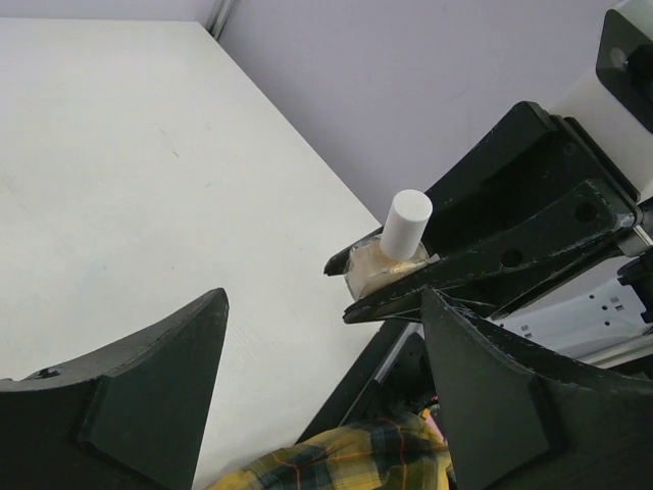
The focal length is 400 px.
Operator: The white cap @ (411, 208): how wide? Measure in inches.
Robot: Something like 0.6 inches.
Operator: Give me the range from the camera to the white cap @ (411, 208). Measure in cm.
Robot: 15.7 centimeters from the camera.
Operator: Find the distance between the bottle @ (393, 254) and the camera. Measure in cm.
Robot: I'd estimate 17.5 centimeters.
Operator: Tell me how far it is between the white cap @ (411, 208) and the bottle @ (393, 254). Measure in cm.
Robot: Estimated: 2.6 centimeters.
